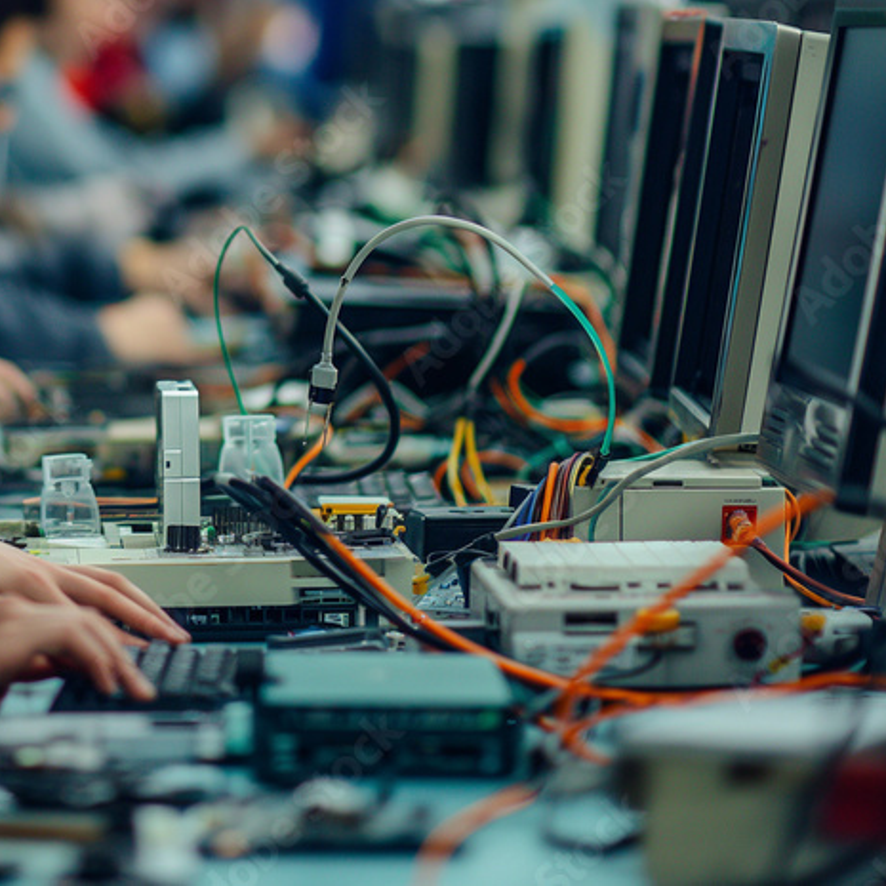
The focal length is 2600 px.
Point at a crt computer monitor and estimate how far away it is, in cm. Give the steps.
Position in the image: (744, 223)
Endpoints: (705, 433), (778, 25)
Size in pixels = sqrt((778 - 705)^2 + (433 - 25)^2) = 414 px
Real size: about 31.2 cm
Distance from the camera = focal length * real size / size in pixels = 2600 * 31.2 / 414 = 195.9 cm
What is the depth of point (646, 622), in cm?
163.8
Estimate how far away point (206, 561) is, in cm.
182.0
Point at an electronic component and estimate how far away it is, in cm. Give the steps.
Position in the image: (624, 583)
Endpoints: (471, 587), (799, 637)
Size in pixels = sqrt((799 - 471)^2 + (637 - 587)^2) = 332 px
Real size: about 21.2 cm
Distance from the camera = focal length * real size / size in pixels = 2600 * 21.2 / 332 = 166.0 cm
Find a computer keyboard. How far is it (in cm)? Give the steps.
Position in the image: (176, 679)
Endpoints: (52, 702), (261, 664)
Size in pixels = sqrt((261 - 52)^2 + (702 - 664)^2) = 212 px
Real size: about 13.5 cm
Distance from the camera = focal length * real size / size in pixels = 2600 * 13.5 / 212 = 165.6 cm
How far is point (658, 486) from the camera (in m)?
1.865
